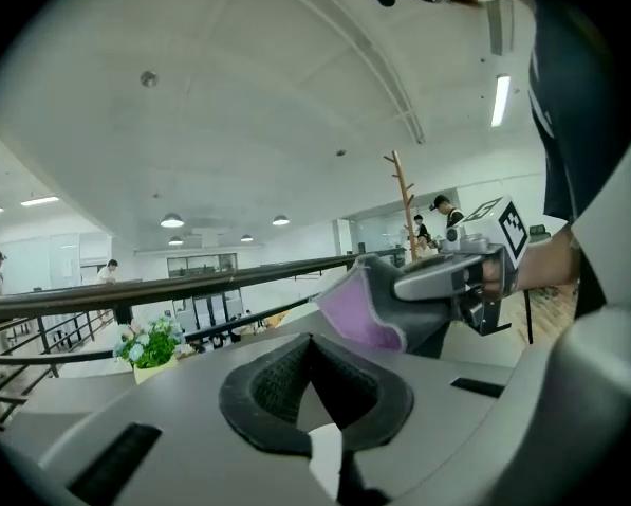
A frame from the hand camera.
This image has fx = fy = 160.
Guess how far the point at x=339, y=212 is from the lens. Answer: 462.0 cm
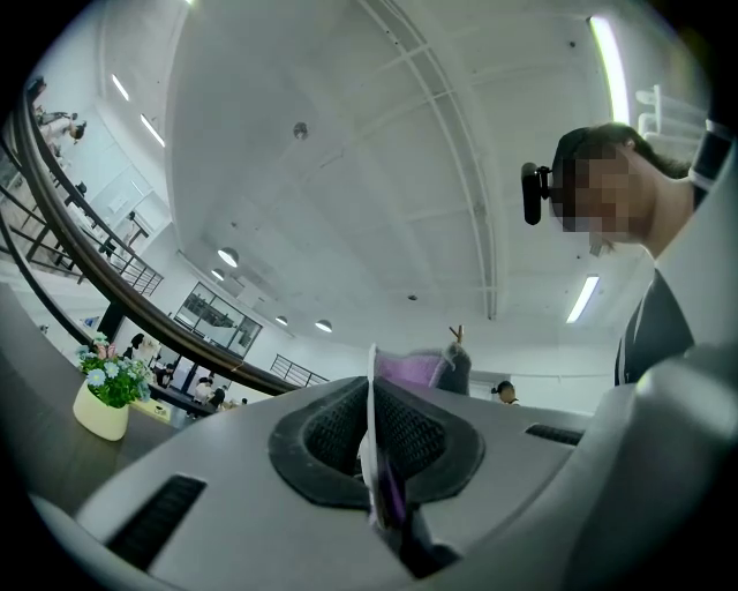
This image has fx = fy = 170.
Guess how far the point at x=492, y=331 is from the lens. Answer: 337.5 cm
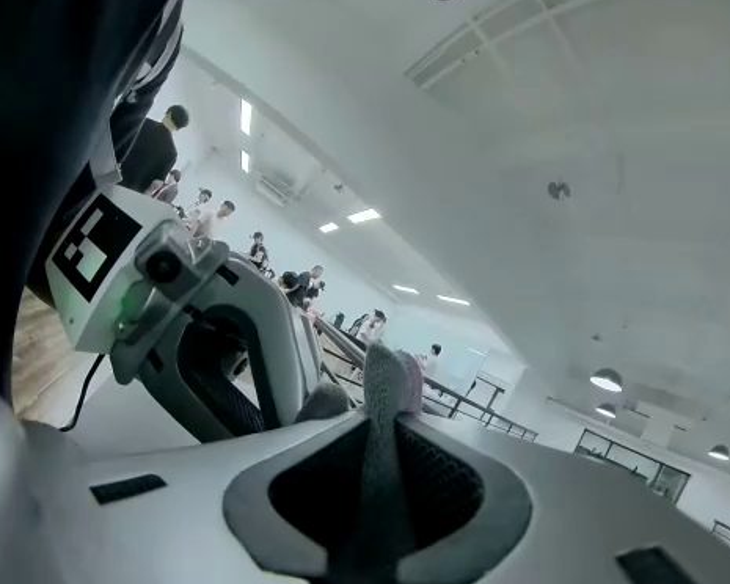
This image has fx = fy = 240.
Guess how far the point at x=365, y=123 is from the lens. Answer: 185.6 cm
